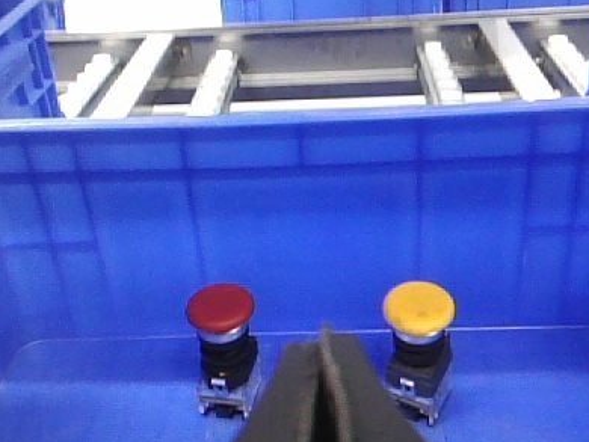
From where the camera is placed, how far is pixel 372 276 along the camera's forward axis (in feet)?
1.58

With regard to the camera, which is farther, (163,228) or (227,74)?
(227,74)

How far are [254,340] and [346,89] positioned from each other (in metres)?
0.73

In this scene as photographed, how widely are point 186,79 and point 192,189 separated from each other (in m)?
0.70

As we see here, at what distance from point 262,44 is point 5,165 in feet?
2.31

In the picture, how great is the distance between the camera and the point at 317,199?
0.45m

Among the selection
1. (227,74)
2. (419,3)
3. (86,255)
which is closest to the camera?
(86,255)

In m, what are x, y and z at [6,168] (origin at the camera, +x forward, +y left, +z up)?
(0.451, 0.173, 0.032)

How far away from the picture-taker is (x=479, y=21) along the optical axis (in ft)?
3.56

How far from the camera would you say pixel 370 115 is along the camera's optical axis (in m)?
0.43

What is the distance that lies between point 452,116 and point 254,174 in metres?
0.12

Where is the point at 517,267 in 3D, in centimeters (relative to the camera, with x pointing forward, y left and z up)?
(47.4, -14.2, -3.0)

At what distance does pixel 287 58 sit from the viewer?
111.3 centimetres

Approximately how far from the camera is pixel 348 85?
111.6cm

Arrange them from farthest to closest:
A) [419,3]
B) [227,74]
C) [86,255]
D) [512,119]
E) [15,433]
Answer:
[419,3], [227,74], [86,255], [15,433], [512,119]

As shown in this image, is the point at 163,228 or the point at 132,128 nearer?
the point at 132,128

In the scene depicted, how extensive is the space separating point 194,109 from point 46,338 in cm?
44.9

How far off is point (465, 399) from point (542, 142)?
0.524ft

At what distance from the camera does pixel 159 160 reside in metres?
0.44

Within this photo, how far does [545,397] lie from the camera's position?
1.475 ft

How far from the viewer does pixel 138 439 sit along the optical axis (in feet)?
1.46

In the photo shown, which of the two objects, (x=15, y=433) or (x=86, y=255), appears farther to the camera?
(x=86, y=255)

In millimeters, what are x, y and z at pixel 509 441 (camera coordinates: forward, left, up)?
(425, -121, -124)
